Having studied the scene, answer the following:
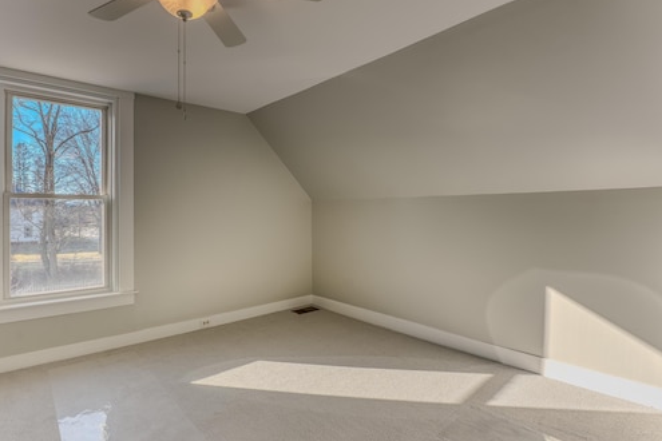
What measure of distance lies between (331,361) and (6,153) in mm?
2960

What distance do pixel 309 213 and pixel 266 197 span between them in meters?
0.69

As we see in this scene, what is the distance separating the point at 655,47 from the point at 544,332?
1.98 m

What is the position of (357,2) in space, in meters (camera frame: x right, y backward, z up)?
(0.13, -1.96, 1.11)

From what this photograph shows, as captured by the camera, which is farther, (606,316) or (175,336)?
(175,336)

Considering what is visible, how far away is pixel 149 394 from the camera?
8.40ft

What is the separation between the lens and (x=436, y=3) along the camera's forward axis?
197 cm

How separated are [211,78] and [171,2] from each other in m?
1.63

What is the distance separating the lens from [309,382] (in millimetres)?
2815

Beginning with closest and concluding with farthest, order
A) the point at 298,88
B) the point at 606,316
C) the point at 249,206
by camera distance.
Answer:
the point at 606,316 → the point at 298,88 → the point at 249,206

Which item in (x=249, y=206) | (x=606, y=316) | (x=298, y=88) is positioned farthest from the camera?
(x=249, y=206)

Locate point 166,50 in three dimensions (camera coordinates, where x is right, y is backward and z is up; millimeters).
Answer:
(-1084, -2484, 1123)

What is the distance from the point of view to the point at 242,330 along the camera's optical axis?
385 centimetres

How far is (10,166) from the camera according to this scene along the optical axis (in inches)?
112

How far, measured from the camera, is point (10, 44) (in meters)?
2.33

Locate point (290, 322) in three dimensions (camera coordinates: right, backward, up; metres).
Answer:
(-0.43, -4.15, -1.06)

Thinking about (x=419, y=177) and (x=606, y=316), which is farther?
(x=419, y=177)

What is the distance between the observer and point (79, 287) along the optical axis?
10.5 ft

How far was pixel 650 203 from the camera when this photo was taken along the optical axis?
2.56 meters

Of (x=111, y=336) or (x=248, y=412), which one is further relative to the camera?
(x=111, y=336)

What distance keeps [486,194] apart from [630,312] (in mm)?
1217

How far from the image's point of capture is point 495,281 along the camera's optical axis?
3293 millimetres

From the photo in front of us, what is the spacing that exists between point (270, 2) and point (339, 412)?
2.35 metres
